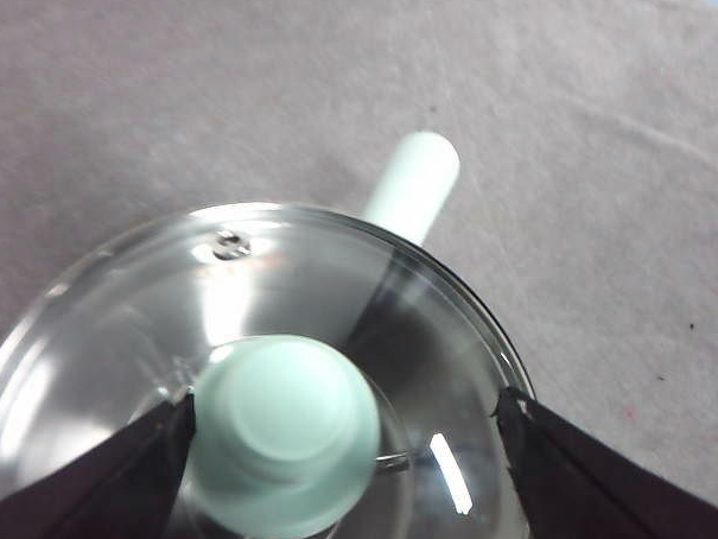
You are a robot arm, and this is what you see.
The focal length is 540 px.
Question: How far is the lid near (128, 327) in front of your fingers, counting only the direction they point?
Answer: 4.2 cm or so.

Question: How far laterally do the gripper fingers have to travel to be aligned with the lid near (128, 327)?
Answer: 6.6 cm to the left.

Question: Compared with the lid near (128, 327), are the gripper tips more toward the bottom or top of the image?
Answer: The gripper tips are nearer the bottom of the image than the lid near (128, 327).

